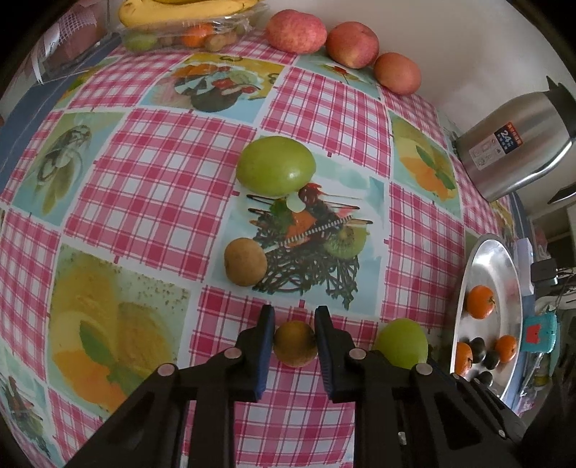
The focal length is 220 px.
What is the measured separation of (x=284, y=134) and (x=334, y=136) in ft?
0.149

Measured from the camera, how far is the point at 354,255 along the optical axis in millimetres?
153

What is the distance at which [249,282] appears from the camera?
0.382 ft

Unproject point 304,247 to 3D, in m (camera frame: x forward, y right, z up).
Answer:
(0.144, 0.008, 0.004)

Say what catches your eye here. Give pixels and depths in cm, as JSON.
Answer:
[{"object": "small brown kiwi", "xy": [295, 343], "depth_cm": 10.8}, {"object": "pink checked tablecloth", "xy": [162, 187], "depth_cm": 12.6}]

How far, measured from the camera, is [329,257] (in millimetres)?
148

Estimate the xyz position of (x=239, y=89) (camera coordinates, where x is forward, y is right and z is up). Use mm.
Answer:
(158, -49, 150)

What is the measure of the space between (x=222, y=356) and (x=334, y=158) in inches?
6.36

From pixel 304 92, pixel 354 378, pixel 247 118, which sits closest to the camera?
pixel 354 378

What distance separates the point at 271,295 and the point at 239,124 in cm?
13.2

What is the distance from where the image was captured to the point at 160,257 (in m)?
0.117

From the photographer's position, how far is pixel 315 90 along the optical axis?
0.181 m

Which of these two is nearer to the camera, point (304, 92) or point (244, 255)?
point (244, 255)

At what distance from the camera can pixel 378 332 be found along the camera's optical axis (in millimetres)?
146

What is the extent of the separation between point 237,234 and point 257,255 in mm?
28

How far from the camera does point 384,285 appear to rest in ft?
0.510

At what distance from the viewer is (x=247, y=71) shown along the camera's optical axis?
167 millimetres

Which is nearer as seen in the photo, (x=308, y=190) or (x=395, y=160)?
(x=308, y=190)
